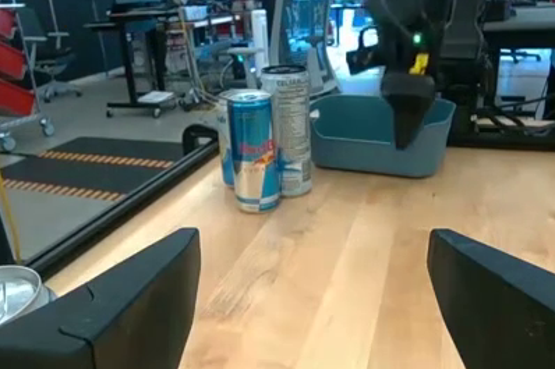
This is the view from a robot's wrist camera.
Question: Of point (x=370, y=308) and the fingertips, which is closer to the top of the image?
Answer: the fingertips

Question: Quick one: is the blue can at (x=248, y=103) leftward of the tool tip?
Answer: yes

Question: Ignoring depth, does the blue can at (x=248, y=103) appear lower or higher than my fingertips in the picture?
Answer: higher

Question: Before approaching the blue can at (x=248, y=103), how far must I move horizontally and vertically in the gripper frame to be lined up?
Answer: left by 2.0 in, then down by 2.1 in

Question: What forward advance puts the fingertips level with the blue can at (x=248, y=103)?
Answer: 16.7 in

